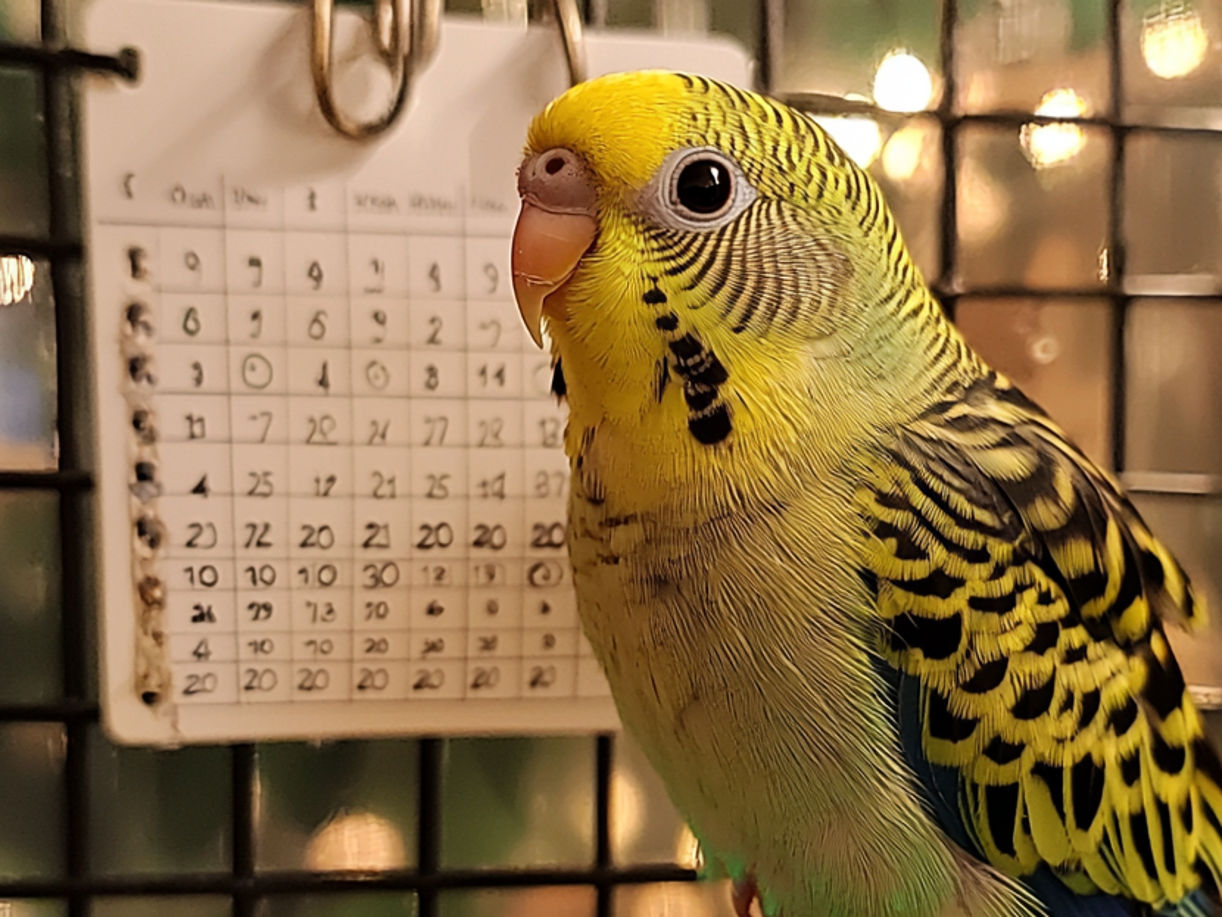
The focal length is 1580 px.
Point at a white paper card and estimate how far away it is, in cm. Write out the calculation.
Location: (326, 383)
Opposite edges: (302, 9), (351, 732)
Size in pixels = √((351 - 302)² + (732 - 9)²) = 725 px
Real size ≈ 7.0 cm
Distance = focal length · real size / size in pixels = 1580 · 7.0 / 725 = 15.3 cm
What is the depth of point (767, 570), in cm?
12.5
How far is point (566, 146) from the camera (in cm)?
12.3
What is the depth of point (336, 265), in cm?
15.2
